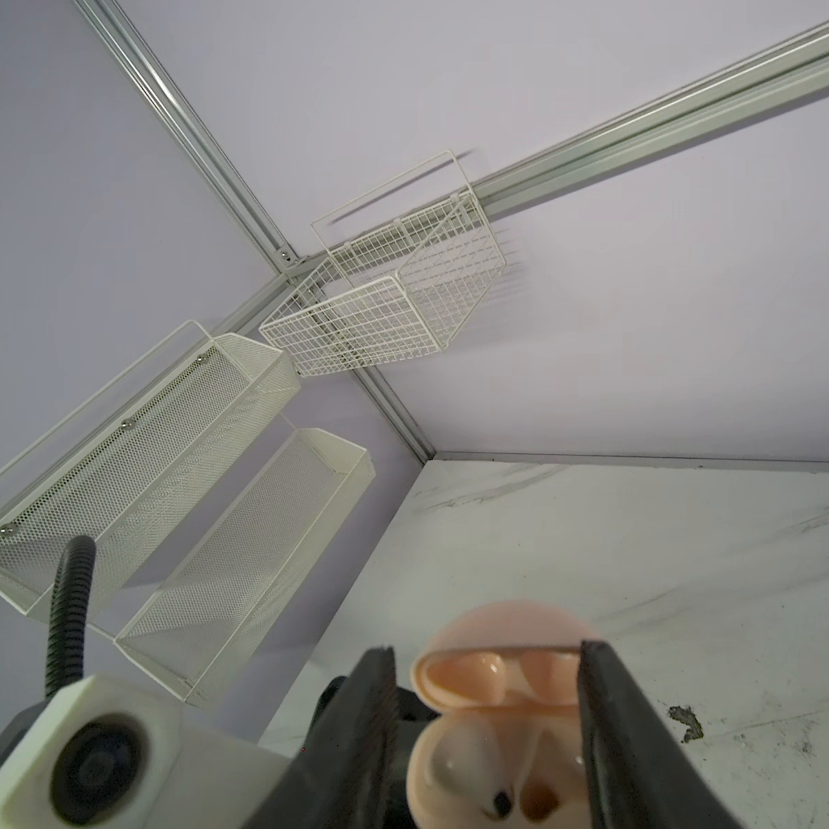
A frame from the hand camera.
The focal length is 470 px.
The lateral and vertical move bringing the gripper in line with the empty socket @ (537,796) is 1.2 cm right and 2.0 cm down.
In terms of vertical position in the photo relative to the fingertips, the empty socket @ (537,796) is further down.
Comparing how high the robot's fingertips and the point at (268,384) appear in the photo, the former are lower.
